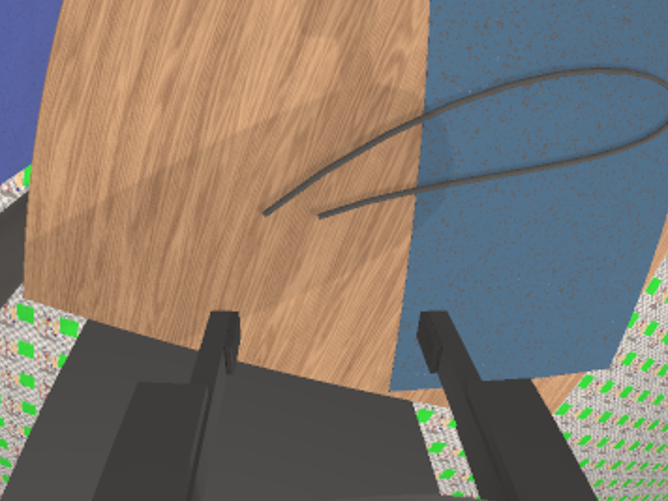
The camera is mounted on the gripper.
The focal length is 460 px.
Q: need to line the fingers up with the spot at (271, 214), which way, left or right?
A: Left
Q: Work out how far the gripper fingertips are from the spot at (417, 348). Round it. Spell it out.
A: Thirty-one centimetres
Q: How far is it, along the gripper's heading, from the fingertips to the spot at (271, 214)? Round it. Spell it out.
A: Twenty-two centimetres
